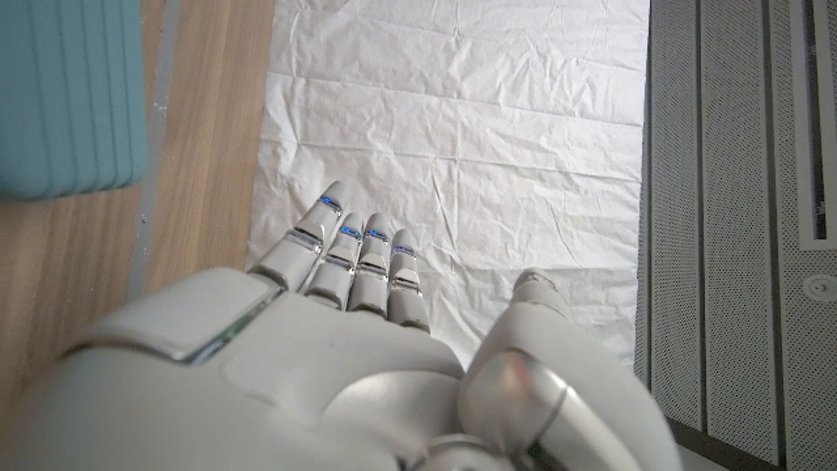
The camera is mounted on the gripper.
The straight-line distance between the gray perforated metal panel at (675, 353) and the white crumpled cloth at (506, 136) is 127.2 centimeters.
